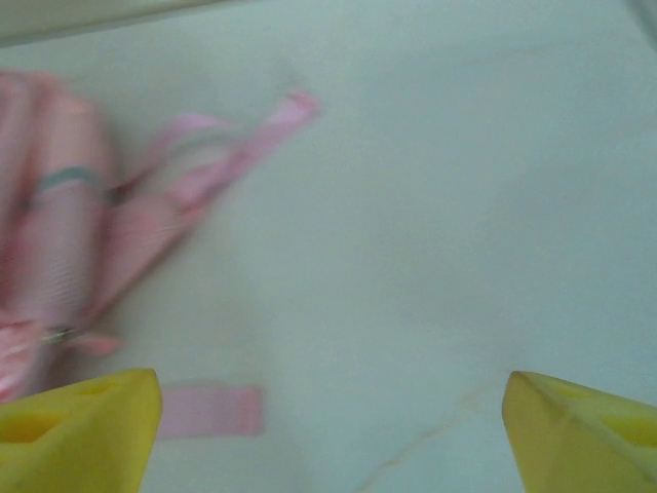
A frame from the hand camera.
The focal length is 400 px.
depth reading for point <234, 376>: 9.4 inches
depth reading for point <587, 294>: 9.4 inches
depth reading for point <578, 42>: 12.8 inches
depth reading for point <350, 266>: 10.2 inches
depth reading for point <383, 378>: 9.0 inches
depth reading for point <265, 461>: 8.6 inches
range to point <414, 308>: 9.6 inches
